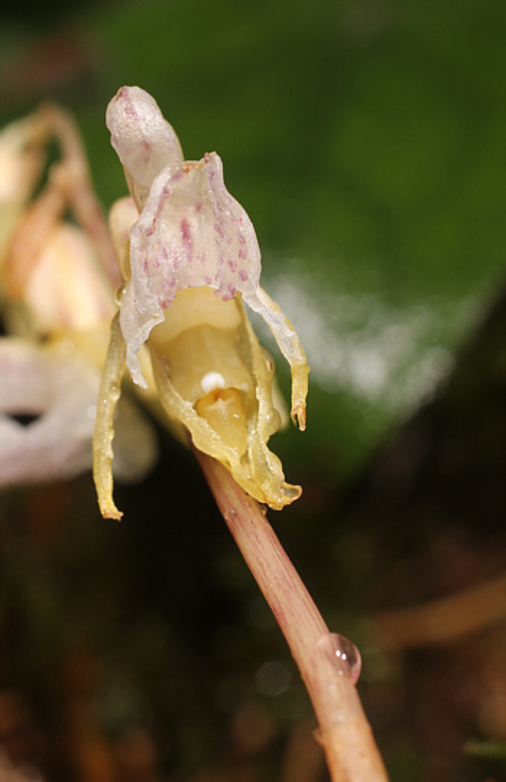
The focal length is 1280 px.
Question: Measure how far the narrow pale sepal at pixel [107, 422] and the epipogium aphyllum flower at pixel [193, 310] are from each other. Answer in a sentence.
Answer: I'd say 8 mm.

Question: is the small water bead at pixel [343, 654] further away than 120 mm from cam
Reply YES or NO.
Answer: NO

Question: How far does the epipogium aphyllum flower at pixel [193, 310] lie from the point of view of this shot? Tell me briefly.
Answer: About 75 mm.

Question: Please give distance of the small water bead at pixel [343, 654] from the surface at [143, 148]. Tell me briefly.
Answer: 32 mm

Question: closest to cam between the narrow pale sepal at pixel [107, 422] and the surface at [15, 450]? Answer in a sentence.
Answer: The narrow pale sepal at pixel [107, 422] sits closer.

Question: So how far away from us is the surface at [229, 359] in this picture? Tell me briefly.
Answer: Approximately 75 mm.

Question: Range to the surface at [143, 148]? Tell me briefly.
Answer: 77 mm.

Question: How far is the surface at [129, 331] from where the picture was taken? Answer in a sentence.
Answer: Its depth is about 72 mm.

